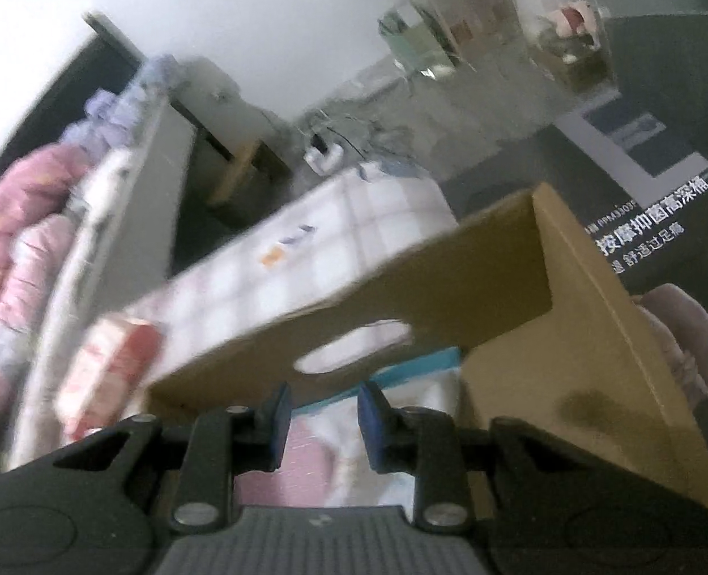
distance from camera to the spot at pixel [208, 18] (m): 1.29
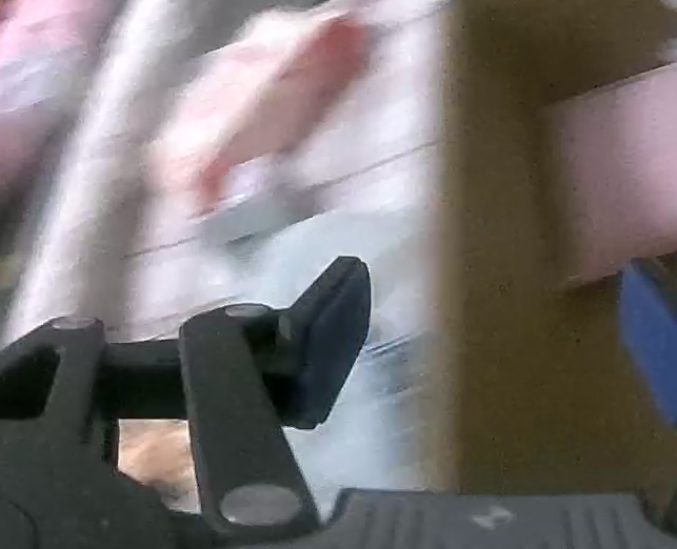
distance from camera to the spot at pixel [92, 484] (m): 0.07
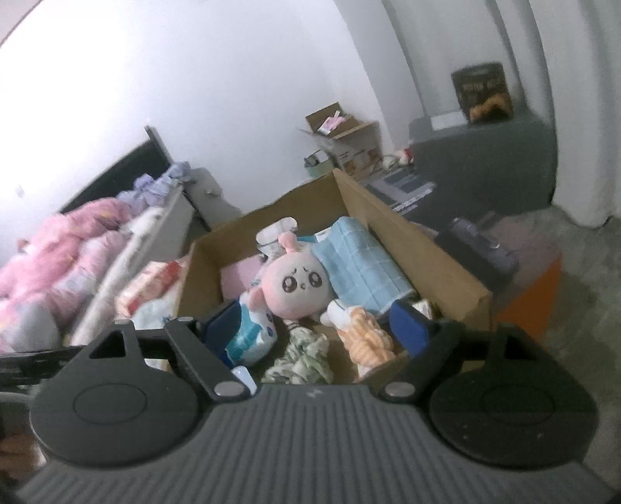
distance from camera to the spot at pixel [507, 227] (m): 0.46
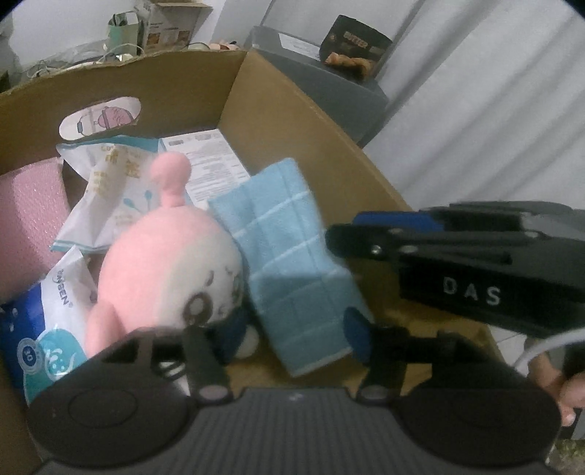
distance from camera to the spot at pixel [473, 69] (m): 0.62
